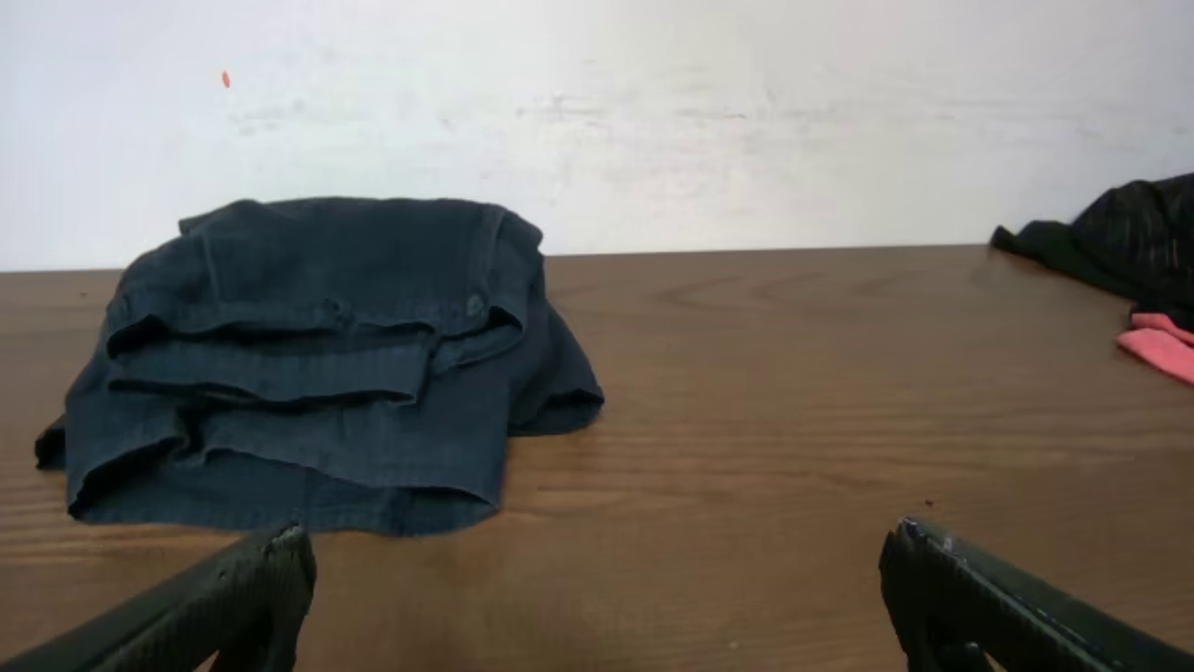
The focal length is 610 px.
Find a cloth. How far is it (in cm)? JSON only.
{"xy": [333, 348], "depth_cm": 36.3}
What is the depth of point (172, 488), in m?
0.312
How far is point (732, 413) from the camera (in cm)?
41.1
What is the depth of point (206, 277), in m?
0.374
